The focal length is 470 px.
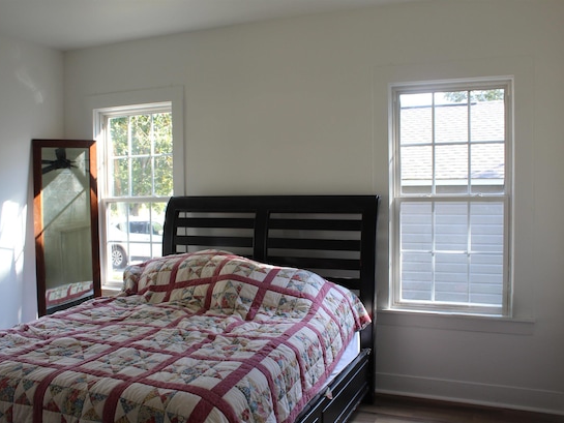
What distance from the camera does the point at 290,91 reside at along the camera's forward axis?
350cm

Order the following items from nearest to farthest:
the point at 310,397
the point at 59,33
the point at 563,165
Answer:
the point at 310,397, the point at 563,165, the point at 59,33

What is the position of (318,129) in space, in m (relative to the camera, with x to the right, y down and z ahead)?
(0.26, -0.60, 3.43)

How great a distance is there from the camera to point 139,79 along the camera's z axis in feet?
13.1

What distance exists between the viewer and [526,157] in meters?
2.96

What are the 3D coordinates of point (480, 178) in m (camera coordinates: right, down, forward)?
(1.34, -0.22, 3.16)

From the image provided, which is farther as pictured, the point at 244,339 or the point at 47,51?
the point at 47,51

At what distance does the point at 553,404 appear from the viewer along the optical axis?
9.66 ft

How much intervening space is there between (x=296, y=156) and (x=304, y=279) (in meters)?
1.05

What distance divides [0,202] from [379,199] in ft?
9.65

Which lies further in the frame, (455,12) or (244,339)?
(455,12)

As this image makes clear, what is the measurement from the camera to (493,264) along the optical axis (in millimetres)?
3123

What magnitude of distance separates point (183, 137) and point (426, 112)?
1.89m

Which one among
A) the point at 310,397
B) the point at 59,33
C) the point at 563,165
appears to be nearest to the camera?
the point at 310,397

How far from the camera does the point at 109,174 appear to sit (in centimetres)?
424

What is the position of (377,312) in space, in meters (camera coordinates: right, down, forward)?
(0.67, 0.71, 3.31)

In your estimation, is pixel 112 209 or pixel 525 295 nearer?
pixel 525 295

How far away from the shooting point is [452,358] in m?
3.15

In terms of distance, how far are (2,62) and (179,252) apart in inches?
81.3

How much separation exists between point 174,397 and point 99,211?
9.73 feet

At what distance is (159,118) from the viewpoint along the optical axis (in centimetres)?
402

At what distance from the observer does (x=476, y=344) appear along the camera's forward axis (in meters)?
3.10

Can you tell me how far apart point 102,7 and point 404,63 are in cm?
212
